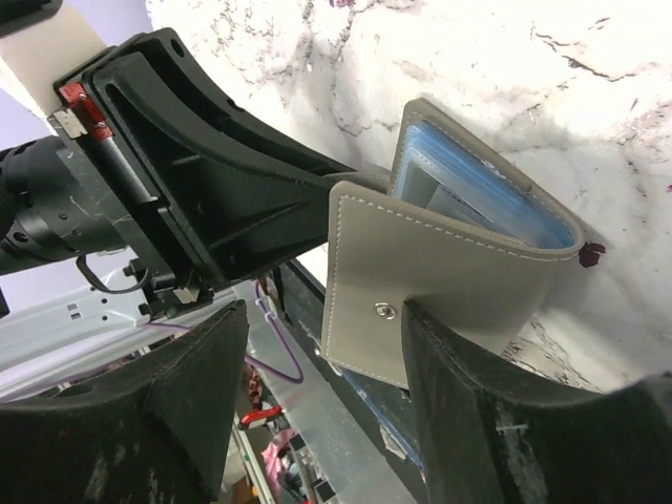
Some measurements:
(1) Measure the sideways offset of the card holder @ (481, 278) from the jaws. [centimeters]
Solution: Right 4.9 cm
